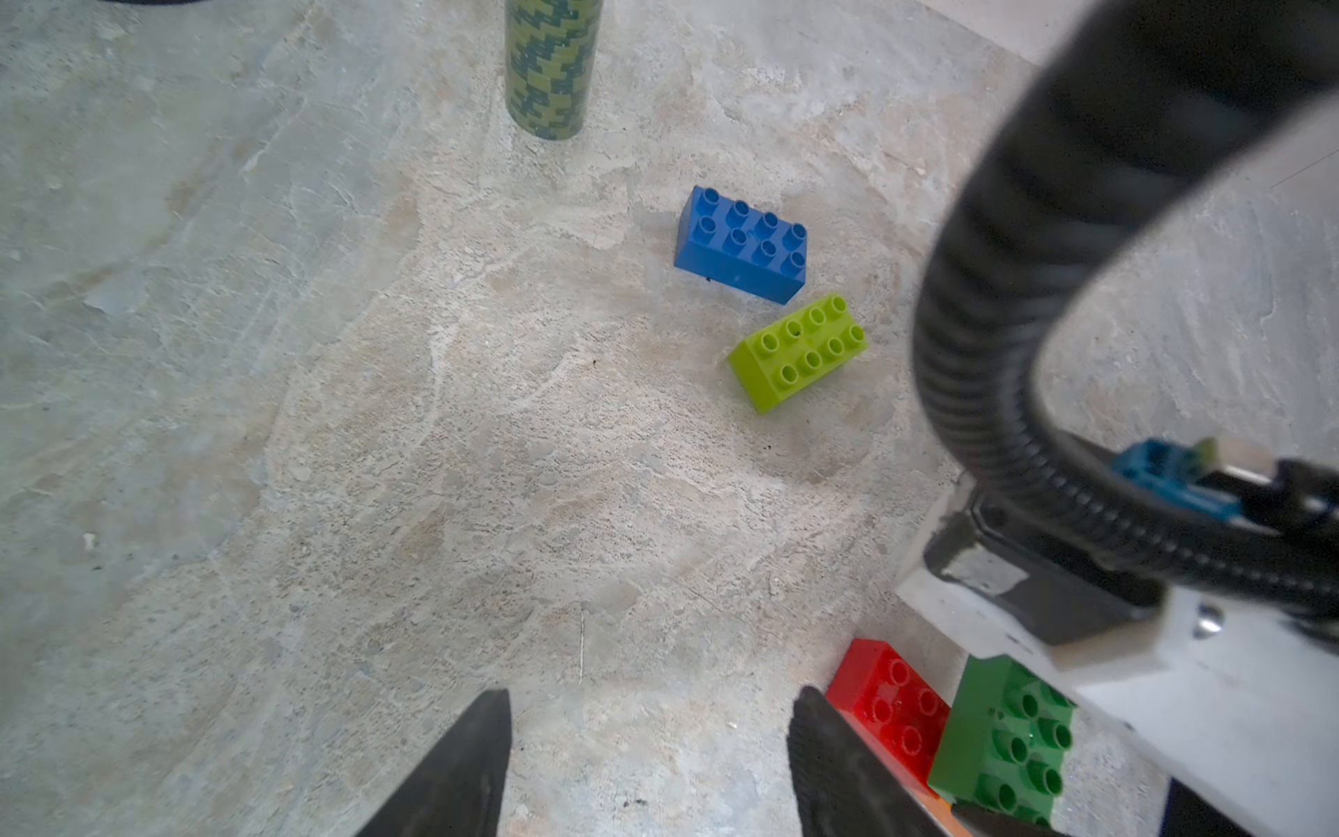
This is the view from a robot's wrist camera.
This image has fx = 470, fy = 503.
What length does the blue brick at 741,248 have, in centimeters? Approx. 6.3 centimeters.
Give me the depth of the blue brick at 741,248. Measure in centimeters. Approx. 21.7 centimeters.
